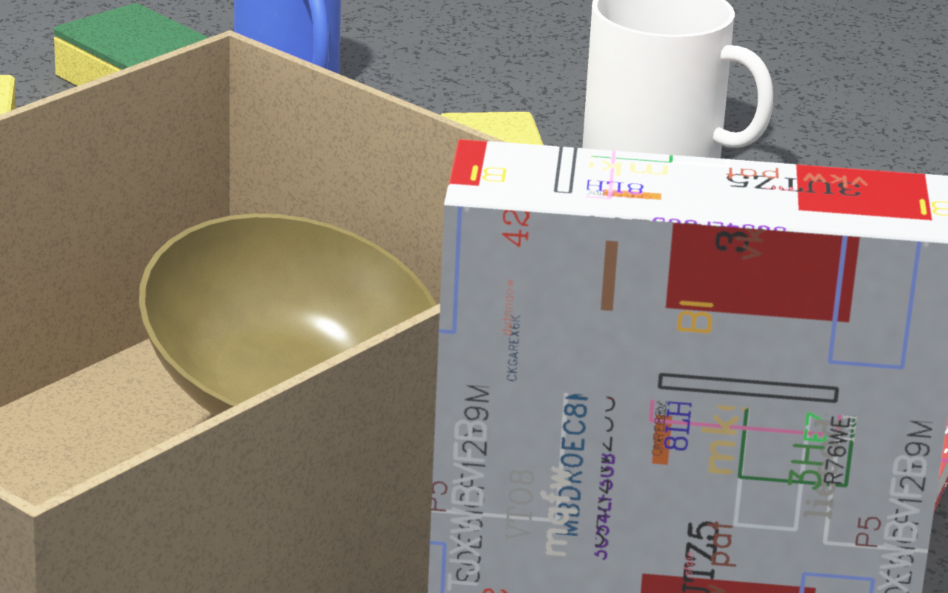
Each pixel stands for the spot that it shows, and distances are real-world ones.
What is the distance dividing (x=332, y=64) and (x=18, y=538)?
0.797 m

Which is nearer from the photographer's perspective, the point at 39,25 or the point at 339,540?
the point at 339,540

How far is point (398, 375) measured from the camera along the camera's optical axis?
119.6cm

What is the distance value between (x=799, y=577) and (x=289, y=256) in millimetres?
421

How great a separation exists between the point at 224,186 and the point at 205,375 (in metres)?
0.191

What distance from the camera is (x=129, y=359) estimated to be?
4.885 ft

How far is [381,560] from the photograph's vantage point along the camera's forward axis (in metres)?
1.236

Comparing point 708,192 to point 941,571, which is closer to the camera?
point 708,192

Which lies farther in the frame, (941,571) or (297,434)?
(941,571)

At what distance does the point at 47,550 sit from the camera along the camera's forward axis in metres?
1.055

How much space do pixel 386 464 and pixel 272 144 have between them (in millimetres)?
322

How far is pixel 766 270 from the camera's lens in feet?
3.321

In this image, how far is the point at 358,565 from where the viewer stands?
1.224 meters

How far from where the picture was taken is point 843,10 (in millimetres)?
2005

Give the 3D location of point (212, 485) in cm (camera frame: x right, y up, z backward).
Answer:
(-11.0, -7.9, -112.1)

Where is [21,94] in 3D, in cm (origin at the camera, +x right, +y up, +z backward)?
(-30.6, 13.7, -180.6)

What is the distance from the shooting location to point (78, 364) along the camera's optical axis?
1473mm

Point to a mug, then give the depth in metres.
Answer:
(666, 78), 1.695 metres
